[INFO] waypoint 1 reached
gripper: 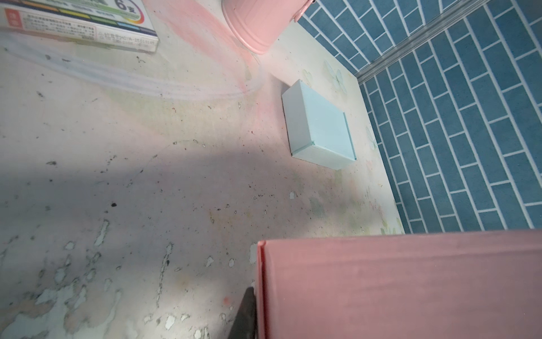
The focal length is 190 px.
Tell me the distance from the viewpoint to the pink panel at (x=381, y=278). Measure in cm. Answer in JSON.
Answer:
{"result_cm": 6.8}
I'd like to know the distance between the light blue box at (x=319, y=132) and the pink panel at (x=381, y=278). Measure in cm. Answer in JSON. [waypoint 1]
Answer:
{"result_cm": 26.0}
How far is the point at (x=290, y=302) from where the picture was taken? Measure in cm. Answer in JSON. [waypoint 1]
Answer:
{"result_cm": 6.2}
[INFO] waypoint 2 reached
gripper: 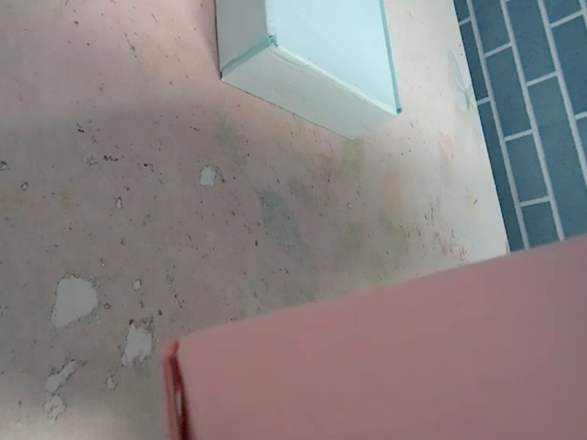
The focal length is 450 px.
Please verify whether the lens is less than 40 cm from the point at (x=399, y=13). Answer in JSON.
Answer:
{"result": false}
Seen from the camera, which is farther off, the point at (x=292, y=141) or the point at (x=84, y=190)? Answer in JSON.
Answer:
{"result": "point at (x=292, y=141)"}
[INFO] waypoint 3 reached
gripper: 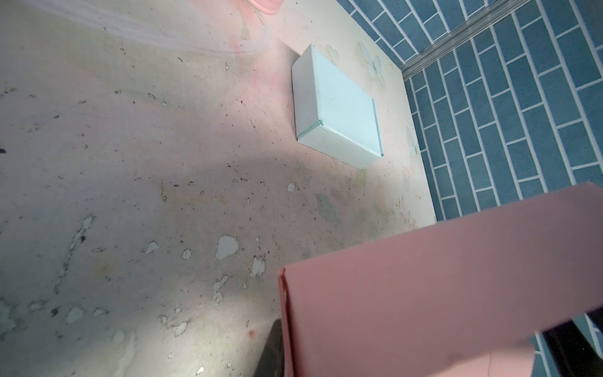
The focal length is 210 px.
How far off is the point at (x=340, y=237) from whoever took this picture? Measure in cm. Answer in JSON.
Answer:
{"result_cm": 29.1}
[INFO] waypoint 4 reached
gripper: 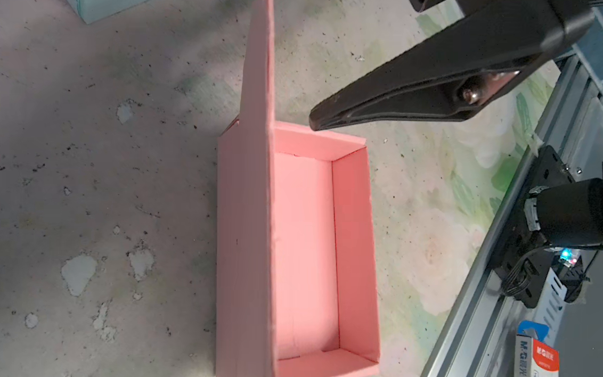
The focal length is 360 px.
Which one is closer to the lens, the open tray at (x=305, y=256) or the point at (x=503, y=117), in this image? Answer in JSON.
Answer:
{"result": "open tray at (x=305, y=256)"}
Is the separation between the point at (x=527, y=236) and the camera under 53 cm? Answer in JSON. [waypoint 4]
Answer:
{"result": true}
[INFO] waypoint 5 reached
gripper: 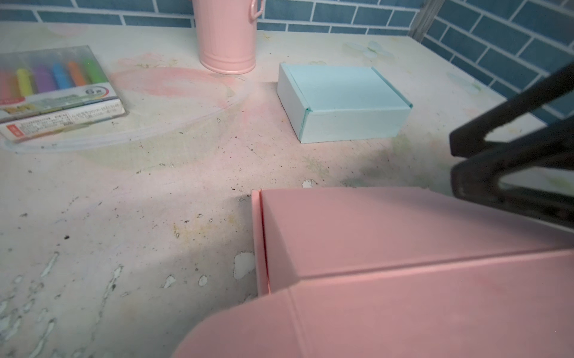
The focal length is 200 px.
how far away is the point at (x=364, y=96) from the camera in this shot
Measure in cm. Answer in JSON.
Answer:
{"result_cm": 25.9}
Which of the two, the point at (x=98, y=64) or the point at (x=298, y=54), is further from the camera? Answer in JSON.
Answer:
{"result": "point at (x=298, y=54)"}
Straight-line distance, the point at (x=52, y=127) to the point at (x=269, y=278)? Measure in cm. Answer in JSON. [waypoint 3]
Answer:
{"result_cm": 18.3}
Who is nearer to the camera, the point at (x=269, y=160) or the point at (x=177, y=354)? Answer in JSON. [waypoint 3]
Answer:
{"result": "point at (x=177, y=354)"}
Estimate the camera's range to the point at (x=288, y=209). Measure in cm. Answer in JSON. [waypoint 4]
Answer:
{"result_cm": 27.2}
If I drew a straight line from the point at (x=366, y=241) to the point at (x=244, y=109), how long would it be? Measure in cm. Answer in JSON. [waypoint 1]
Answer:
{"result_cm": 22.7}
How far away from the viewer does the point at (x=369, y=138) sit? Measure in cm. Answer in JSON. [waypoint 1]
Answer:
{"result_cm": 63.7}
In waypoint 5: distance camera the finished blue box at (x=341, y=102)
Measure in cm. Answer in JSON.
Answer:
{"result_cm": 24.1}
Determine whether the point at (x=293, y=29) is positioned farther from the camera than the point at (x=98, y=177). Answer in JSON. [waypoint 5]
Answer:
{"result": true}
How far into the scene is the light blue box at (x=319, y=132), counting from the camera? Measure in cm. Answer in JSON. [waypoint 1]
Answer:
{"result_cm": 29.9}
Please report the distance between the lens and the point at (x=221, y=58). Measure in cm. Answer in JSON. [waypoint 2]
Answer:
{"result_cm": 26.7}
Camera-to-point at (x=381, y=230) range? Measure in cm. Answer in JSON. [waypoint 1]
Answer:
{"result_cm": 49.0}
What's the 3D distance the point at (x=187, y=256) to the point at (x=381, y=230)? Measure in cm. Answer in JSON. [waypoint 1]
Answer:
{"result_cm": 49.6}
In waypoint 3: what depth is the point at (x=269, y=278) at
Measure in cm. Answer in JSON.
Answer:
{"result_cm": 20.5}
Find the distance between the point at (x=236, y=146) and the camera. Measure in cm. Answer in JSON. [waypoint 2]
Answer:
{"result_cm": 27.0}
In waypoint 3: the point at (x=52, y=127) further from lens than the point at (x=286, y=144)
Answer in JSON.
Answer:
{"result": false}
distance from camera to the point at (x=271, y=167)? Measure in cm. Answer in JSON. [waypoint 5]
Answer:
{"result_cm": 22.3}
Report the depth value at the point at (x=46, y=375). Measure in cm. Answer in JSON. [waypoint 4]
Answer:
{"result_cm": 18.3}
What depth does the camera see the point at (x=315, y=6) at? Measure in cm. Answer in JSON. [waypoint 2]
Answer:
{"result_cm": 29.1}
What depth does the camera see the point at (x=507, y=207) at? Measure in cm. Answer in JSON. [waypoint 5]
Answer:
{"result_cm": 8.2}
